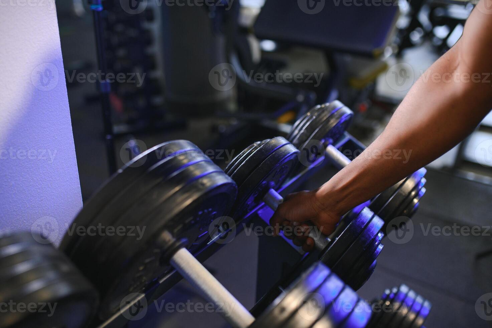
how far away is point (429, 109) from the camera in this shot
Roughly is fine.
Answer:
68 centimeters.
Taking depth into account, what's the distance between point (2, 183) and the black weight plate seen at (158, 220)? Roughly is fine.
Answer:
28 centimeters.
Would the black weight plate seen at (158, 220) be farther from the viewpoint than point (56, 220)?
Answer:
Nope.
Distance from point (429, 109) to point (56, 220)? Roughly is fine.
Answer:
58 centimeters.
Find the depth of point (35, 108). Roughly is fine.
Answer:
75 centimeters.
